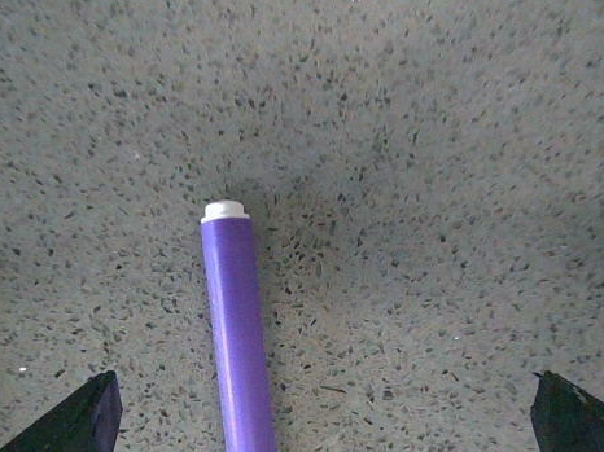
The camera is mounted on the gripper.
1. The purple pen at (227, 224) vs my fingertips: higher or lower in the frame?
Higher.
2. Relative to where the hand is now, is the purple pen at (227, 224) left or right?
left
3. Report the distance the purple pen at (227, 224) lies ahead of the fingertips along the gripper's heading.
About 0.063 m.
